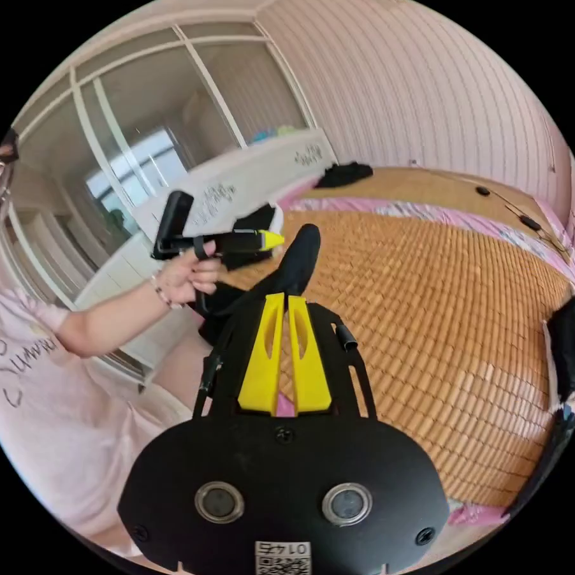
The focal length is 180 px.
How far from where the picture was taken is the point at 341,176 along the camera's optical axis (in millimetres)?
1367

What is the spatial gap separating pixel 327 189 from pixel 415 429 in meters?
1.562

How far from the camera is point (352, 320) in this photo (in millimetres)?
460

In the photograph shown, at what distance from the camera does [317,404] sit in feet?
0.184

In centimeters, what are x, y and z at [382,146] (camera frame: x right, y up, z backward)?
(93.5, 139.4, -130.4)

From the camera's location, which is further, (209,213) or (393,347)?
(209,213)

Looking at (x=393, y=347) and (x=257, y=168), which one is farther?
(x=257, y=168)

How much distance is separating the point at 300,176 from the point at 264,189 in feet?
1.372

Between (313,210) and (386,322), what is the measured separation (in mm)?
908

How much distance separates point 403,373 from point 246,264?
76.9cm

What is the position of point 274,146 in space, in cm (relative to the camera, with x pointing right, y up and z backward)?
(-11.0, 122.0, -127.6)

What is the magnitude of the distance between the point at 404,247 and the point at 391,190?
687mm

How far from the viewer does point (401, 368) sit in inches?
12.68

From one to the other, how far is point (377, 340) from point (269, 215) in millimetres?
739

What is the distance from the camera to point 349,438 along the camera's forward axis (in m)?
0.040

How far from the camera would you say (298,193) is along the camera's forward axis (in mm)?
1494

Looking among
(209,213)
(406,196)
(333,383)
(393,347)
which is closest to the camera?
(333,383)

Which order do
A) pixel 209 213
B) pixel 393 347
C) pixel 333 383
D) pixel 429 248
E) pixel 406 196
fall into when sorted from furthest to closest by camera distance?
pixel 209 213
pixel 406 196
pixel 429 248
pixel 393 347
pixel 333 383

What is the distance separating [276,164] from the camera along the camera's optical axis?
52.94 inches

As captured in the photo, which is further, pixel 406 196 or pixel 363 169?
pixel 363 169

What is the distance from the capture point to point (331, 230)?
83.9 centimetres

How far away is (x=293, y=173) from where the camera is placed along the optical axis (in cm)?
146.5

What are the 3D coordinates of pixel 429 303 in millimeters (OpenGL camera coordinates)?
(387, -38, -397)
